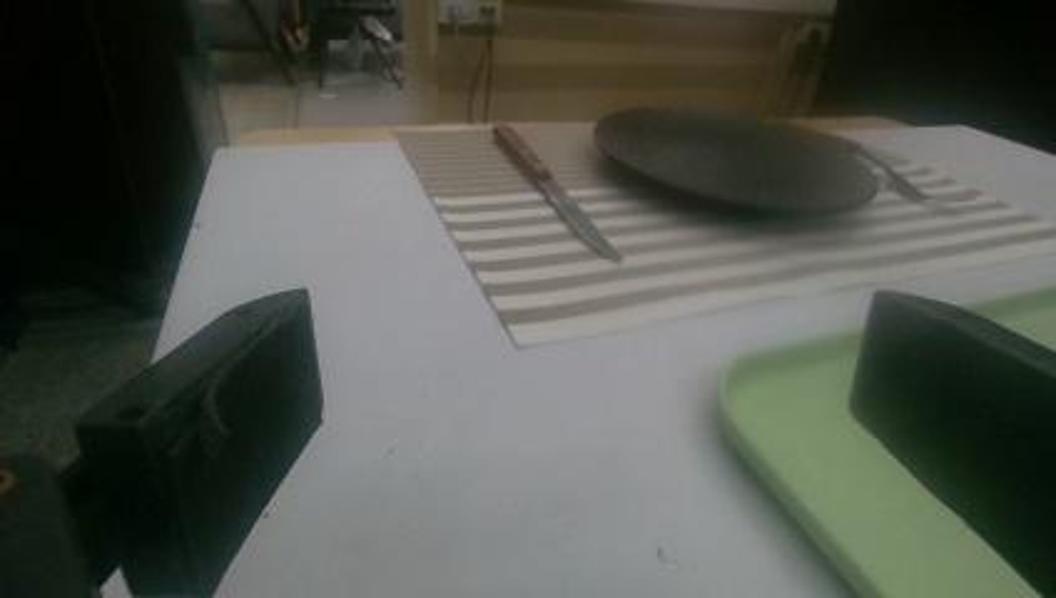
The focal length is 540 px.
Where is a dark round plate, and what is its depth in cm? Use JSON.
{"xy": [735, 158], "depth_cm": 44.0}
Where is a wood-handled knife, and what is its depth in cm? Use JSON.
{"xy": [556, 190], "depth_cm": 36.7}
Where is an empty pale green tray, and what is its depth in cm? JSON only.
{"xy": [823, 474], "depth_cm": 18.8}
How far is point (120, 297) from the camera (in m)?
1.127
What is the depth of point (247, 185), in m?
0.338
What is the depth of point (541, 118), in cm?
168.7
